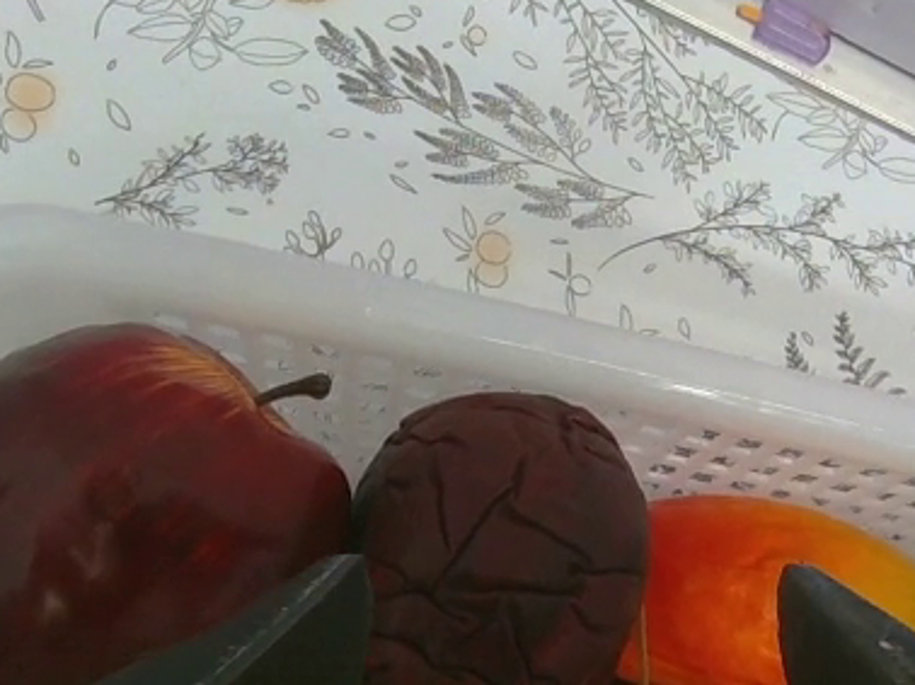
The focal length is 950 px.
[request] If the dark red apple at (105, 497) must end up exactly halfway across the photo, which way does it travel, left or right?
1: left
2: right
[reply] 2
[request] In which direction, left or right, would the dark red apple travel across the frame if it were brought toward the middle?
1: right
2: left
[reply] 1
